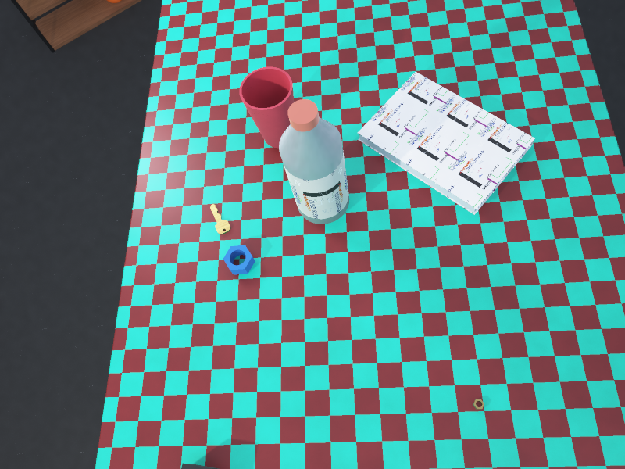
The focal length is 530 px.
A string stretched from the bottle at <315, 164> to the nut at <233, 254> would measure 17.9 centimetres.
Between point <449, 148> and the bottle at <315, 164>, the more distant from the lens is point <449, 148>.
The z-distance from the camera to the book at <445, 141> is 68.7 centimetres.
The distance from the camera to the cup at <267, 94> is 70.8 centimetres.
